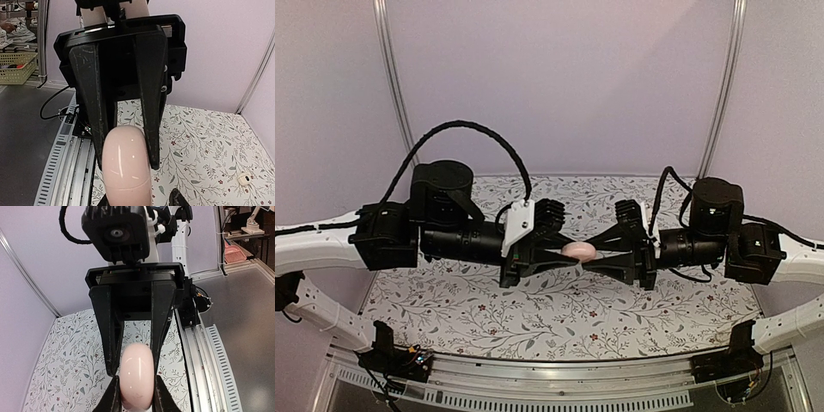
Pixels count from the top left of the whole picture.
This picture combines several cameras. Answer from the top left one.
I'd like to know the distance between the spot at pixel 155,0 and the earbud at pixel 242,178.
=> 0.690 m
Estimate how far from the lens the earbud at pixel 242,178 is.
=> 0.462 m
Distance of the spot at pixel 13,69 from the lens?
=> 0.610 m
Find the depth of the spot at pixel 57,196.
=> 0.346 m
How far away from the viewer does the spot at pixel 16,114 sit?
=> 0.525 m
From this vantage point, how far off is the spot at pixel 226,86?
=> 0.805 m
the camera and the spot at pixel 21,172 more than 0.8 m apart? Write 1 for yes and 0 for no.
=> 0
